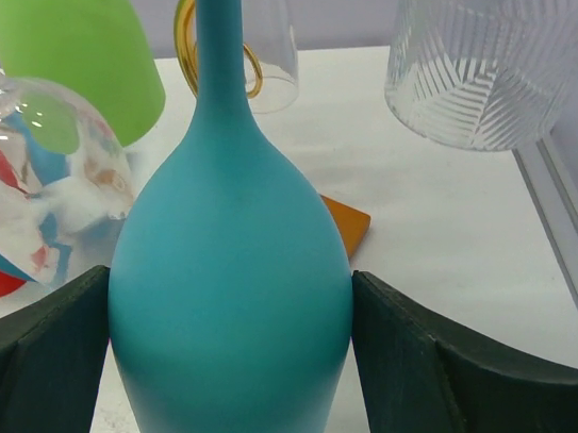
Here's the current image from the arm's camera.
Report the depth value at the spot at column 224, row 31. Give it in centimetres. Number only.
8.6
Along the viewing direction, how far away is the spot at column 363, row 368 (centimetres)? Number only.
13.2
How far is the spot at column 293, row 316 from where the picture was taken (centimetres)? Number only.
10.5
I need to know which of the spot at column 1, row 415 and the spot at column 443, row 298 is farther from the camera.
spot at column 443, row 298
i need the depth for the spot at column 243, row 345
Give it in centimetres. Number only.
10.1
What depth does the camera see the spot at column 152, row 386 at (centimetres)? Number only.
10.8
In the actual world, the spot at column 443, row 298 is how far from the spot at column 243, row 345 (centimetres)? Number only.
33.1
